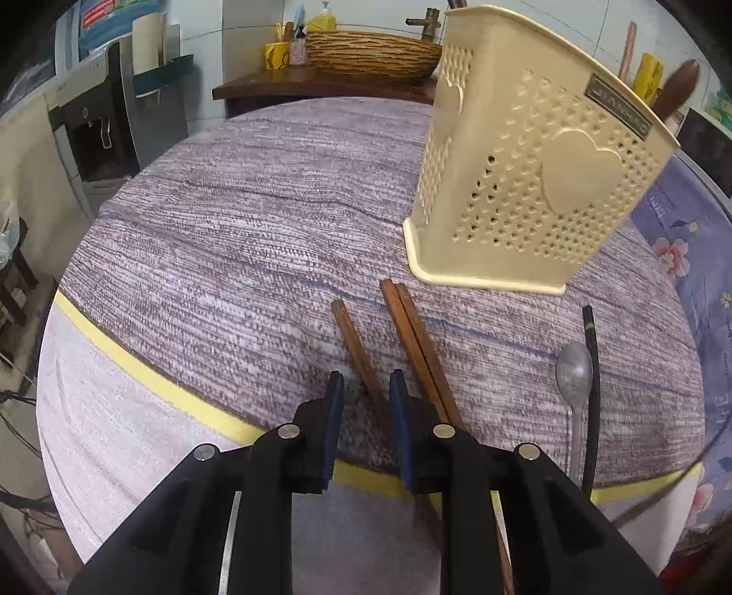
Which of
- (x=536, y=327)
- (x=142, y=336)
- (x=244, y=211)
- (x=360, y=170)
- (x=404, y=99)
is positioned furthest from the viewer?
(x=404, y=99)

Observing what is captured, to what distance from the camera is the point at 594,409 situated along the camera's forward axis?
0.424ft

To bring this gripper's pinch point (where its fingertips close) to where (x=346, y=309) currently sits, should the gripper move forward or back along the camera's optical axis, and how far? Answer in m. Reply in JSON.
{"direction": "forward", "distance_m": 0.022}

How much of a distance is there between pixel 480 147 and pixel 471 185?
20 millimetres

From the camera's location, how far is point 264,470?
2.34 inches

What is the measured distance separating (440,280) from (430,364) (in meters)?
0.058

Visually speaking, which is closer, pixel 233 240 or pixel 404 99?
pixel 233 240

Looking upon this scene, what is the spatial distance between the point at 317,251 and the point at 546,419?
172 mm

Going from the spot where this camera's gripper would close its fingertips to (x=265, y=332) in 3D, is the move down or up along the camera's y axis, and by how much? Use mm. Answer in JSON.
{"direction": "up", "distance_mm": 22}

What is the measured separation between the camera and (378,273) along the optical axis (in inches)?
6.67

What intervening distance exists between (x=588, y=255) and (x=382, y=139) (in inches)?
9.97

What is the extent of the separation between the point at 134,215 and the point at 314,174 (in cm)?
17.5

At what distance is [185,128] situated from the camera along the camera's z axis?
2.077ft

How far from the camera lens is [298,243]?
0.575 feet

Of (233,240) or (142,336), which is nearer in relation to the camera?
(142,336)

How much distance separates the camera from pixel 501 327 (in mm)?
158

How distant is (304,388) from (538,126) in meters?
0.156

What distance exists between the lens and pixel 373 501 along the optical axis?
0.100 metres

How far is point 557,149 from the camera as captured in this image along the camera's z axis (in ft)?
0.287

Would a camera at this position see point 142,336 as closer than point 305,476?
No

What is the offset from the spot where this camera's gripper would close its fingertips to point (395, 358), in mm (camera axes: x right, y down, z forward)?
(15, -9, 9)

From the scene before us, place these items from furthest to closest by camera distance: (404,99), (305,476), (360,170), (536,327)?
(404,99)
(360,170)
(536,327)
(305,476)

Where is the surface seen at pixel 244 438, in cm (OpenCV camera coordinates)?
(-5.5, 5.9, 10.8)

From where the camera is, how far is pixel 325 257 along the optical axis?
0.171 m

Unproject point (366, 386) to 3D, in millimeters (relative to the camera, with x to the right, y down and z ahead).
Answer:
(0, 37, 130)

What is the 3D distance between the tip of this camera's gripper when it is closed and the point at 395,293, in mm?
53

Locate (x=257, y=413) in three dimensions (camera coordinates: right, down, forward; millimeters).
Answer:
(-50, 49, 115)
